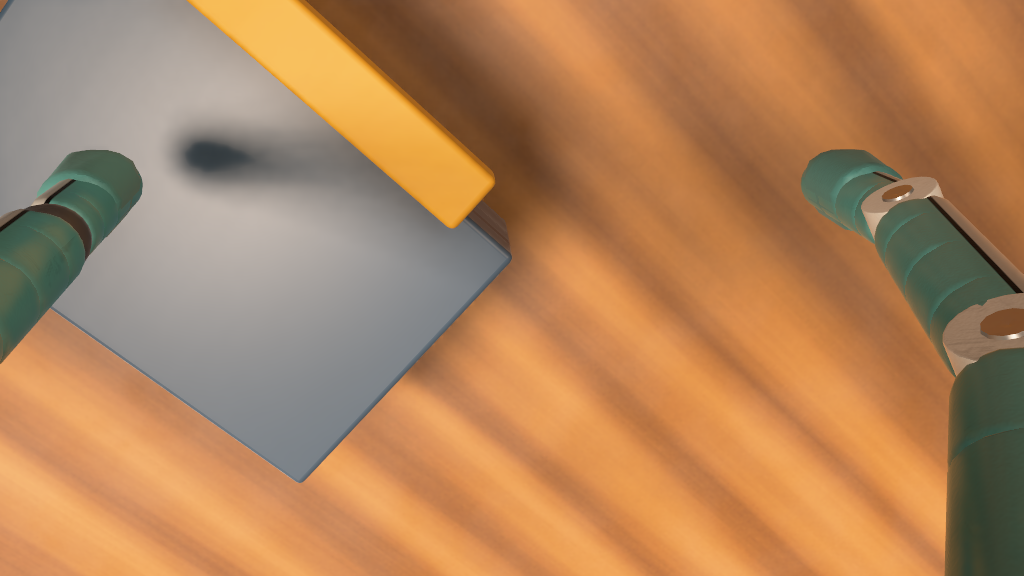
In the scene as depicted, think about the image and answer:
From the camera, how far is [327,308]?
0.199 metres

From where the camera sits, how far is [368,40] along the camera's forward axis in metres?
0.248

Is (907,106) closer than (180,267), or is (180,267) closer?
(180,267)

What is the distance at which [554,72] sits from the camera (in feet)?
0.834

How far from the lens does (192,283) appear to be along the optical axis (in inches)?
7.68

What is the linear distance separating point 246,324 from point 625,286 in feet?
0.485

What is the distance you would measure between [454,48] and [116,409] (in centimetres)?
20.2

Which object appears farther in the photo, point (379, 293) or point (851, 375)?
point (851, 375)

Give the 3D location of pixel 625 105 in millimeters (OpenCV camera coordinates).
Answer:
(43, -69, 259)

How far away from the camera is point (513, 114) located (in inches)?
10.16

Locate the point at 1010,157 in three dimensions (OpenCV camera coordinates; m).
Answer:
(0.197, -0.052, 0.272)

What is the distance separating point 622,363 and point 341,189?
0.150 metres

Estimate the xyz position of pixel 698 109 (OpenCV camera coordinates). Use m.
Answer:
(0.071, -0.068, 0.261)

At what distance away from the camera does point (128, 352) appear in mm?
200

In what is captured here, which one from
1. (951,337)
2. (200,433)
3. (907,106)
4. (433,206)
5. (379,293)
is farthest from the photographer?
(200,433)

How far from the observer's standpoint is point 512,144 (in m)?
0.261

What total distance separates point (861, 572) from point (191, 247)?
0.326 meters

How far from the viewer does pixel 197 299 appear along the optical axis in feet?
0.644

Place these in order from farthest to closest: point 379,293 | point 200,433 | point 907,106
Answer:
1. point 200,433
2. point 907,106
3. point 379,293

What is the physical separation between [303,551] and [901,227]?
0.284 metres

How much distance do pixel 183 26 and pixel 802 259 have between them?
0.769ft

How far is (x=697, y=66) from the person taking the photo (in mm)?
256

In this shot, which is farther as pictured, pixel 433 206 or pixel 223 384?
pixel 223 384
